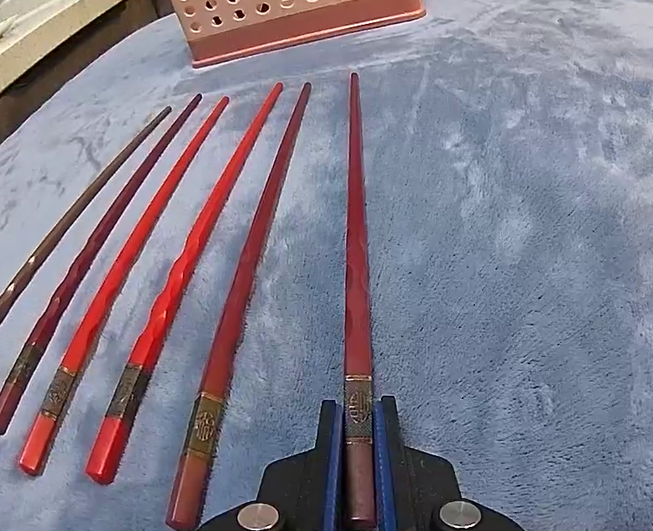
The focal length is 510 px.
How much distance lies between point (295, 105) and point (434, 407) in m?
0.190

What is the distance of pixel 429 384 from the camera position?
12.9 centimetres

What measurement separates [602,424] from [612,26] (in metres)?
0.275

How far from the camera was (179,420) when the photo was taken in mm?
142

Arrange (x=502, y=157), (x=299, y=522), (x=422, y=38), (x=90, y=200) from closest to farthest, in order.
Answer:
(x=299, y=522) → (x=502, y=157) → (x=90, y=200) → (x=422, y=38)

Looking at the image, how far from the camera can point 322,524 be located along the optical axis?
0.078 meters

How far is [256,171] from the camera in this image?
228 millimetres

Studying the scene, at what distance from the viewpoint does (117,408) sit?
145 millimetres

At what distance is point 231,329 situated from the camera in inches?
6.26

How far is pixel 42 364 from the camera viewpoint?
0.572 ft

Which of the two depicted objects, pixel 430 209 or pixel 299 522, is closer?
pixel 299 522

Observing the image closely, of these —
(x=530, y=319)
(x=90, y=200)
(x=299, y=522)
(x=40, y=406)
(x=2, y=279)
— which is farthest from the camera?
(x=90, y=200)

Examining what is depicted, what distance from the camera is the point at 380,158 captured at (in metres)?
0.210

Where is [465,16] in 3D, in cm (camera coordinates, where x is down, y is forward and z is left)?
(-17.4, 31.6, -9.3)

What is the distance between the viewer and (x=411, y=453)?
9.7 centimetres

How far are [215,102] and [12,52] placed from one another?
1.281 ft

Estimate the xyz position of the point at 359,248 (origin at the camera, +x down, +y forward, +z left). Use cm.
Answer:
(-0.6, 17.2, -1.1)

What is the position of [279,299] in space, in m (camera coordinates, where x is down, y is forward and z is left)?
(0.011, 0.167, 0.015)

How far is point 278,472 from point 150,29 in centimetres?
61.7

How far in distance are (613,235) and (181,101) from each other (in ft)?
0.914

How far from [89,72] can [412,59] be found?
39.5 centimetres

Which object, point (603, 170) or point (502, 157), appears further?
point (502, 157)

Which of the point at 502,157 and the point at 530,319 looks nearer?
the point at 530,319
